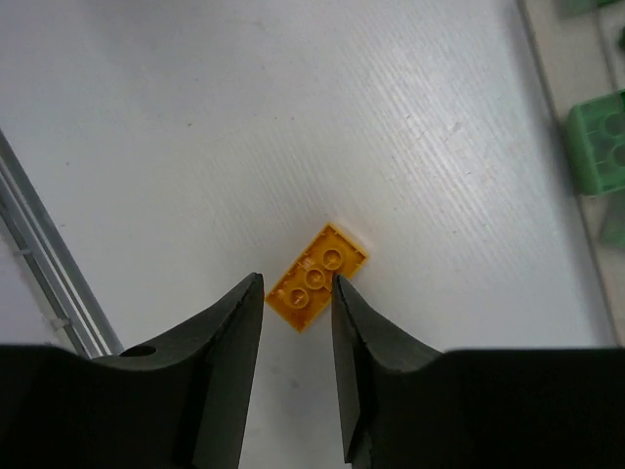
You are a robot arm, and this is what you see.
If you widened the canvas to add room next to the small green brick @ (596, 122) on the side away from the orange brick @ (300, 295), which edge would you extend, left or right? Right.
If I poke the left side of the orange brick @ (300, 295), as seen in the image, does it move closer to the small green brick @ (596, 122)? Yes.
